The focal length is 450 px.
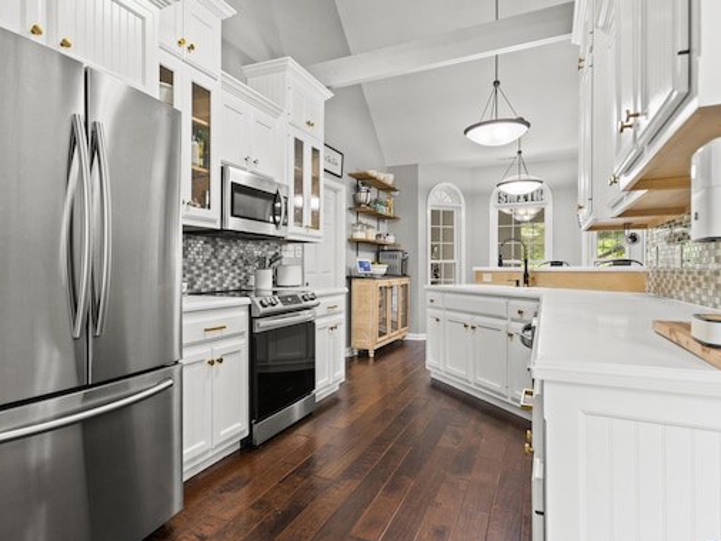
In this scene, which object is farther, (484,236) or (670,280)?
(484,236)

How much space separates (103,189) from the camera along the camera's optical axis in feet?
4.80

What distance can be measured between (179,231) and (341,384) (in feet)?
8.97

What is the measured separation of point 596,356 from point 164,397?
1529mm

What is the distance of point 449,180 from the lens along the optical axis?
7448mm

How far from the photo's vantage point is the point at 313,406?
330 centimetres

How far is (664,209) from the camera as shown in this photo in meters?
2.23

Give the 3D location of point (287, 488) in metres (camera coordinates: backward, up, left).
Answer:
(-2.19, -1.06, 0.36)

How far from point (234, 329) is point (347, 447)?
988 mm

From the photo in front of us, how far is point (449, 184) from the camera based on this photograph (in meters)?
7.43

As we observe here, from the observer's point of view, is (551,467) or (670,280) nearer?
(551,467)

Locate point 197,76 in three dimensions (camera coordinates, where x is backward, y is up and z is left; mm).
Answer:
(-2649, 1164, 979)

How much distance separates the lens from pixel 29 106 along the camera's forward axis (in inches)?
49.6

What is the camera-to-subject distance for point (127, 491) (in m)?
1.58

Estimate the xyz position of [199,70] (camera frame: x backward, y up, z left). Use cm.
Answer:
(-266, 120, 98)

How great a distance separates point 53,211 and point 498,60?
5663mm

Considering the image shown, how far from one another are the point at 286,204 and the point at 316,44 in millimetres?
2479

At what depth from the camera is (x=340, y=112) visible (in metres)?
5.75

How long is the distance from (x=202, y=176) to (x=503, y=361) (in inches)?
96.0

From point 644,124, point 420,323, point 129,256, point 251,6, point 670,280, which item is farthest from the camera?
point 420,323

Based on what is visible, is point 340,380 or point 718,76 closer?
point 718,76

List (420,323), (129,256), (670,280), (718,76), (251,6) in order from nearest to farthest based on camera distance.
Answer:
(718,76) → (129,256) → (670,280) → (251,6) → (420,323)

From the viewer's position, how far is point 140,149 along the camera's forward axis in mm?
1647
